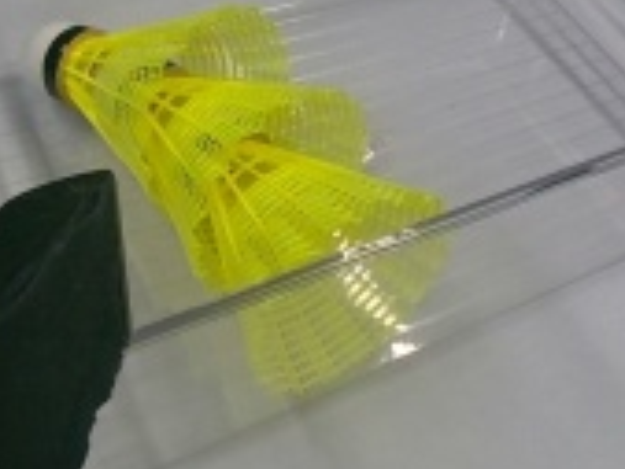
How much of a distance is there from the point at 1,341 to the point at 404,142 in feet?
0.753

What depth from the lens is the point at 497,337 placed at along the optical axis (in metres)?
0.244

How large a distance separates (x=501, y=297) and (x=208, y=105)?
0.100 metres

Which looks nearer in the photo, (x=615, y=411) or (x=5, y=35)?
(x=615, y=411)

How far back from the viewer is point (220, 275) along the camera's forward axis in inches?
8.25

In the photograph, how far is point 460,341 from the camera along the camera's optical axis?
0.241 m

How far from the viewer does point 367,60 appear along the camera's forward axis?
306 mm

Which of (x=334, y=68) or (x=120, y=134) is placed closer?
(x=120, y=134)

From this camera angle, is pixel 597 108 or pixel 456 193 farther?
pixel 597 108

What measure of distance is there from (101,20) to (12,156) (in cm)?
7.0

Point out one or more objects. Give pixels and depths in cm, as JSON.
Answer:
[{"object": "shuttlecocks", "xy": [227, 149], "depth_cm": 20.7}]

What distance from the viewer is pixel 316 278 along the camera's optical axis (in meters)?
0.159

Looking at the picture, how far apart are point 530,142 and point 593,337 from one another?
79 millimetres

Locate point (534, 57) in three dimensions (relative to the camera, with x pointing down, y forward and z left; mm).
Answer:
(-72, 318, -91)

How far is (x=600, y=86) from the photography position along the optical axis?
31.2 centimetres

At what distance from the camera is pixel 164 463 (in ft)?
0.697

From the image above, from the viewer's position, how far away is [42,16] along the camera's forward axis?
297 millimetres

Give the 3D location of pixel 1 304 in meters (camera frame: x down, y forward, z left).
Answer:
(0.005, 0.066, 0.024)
